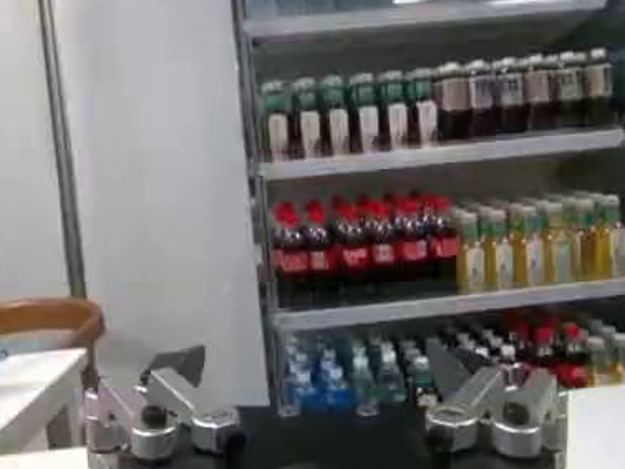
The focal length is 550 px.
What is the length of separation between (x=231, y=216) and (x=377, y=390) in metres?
0.78

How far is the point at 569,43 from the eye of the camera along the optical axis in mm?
1535

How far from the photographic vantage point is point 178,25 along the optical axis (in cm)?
176.5

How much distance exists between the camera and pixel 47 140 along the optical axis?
5.809ft

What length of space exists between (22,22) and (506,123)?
154.3 centimetres

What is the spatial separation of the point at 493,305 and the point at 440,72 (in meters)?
0.57

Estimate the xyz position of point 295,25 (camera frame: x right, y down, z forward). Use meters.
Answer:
(-0.040, -0.487, 1.262)

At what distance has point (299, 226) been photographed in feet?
4.33

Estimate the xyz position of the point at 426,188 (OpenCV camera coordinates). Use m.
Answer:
(0.341, -0.140, 1.659)

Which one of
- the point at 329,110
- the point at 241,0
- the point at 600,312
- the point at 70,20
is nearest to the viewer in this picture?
the point at 241,0

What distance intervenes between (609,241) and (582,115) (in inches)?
12.54

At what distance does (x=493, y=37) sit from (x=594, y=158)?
43.2 centimetres

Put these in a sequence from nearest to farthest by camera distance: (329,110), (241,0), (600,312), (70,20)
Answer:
(241,0) → (329,110) → (600,312) → (70,20)

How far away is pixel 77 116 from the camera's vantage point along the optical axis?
69.77 inches

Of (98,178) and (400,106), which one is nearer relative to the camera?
(400,106)

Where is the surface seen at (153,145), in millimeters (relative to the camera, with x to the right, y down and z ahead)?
(-531, -298, 1791)

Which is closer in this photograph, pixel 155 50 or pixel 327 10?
pixel 327 10

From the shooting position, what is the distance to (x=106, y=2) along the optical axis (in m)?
1.75

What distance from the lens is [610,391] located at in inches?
23.08

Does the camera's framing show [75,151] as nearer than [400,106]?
No

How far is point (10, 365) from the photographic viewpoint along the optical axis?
86.6 centimetres

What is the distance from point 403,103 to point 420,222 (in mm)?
291

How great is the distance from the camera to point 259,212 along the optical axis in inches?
46.21
